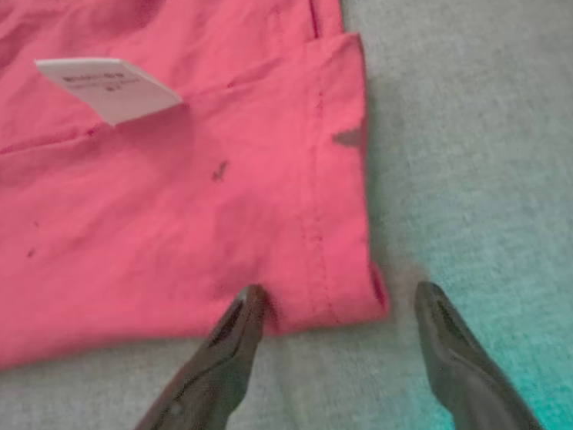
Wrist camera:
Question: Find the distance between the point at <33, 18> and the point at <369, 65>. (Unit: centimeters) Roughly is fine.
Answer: 18 centimeters

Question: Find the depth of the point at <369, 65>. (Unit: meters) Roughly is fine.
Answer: 0.13 meters

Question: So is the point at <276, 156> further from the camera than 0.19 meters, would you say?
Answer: No

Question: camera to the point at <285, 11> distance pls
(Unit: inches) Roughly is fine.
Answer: 6 inches

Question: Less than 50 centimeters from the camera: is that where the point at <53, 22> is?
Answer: Yes

